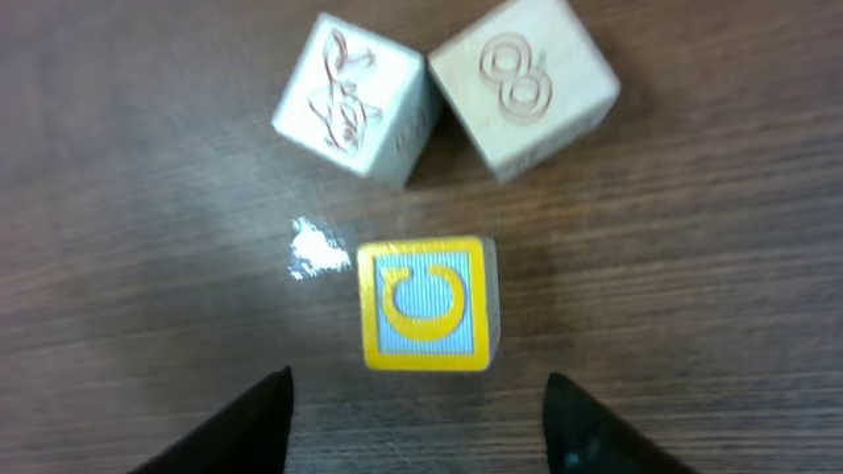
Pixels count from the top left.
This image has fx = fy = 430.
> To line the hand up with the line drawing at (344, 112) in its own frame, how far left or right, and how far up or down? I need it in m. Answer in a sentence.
To line the gripper up with the line drawing at (344, 112) in its own frame, it should move 0.017 m to the left and 0.056 m up.
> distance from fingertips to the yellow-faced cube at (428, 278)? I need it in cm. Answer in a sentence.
The distance separating the yellow-faced cube at (428, 278) from the fingertips is 2.6 cm.
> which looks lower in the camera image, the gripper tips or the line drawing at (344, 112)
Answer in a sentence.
In the camera image, the gripper tips appear lower than the line drawing at (344, 112).
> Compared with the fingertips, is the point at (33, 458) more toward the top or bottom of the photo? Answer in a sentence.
The point at (33, 458) is nearer the bottom of the photo than the fingertips.
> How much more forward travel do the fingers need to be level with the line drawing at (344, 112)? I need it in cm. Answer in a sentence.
Ignoring sideways offset, the line drawing at (344, 112) is ahead of the fingertips along the gripper's pointing direction by 3.2 cm.
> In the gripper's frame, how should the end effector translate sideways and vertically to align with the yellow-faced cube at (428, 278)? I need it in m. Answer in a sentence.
The alignment correction needed for the yellow-faced cube at (428, 278) in the gripper's frame is 0.003 m to the right and 0.023 m up.
